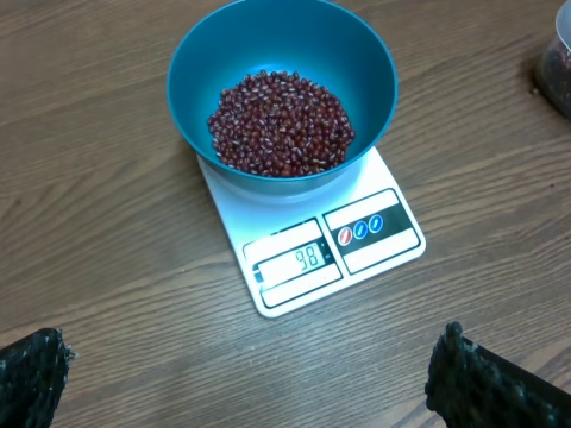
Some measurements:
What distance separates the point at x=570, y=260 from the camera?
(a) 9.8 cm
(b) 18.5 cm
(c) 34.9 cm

c

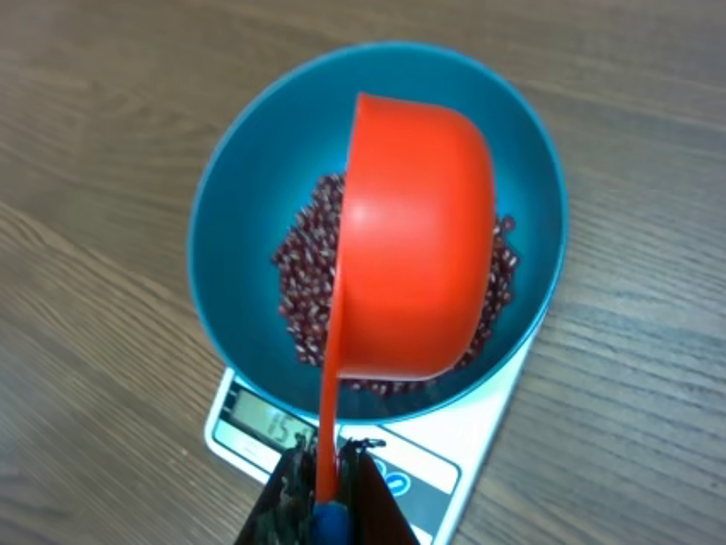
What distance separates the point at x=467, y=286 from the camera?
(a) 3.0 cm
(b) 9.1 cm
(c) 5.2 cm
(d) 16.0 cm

b

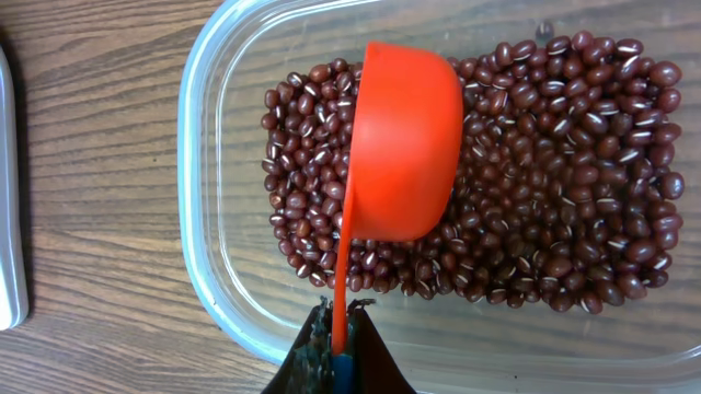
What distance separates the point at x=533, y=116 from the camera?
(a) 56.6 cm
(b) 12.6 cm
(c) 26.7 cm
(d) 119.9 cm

b

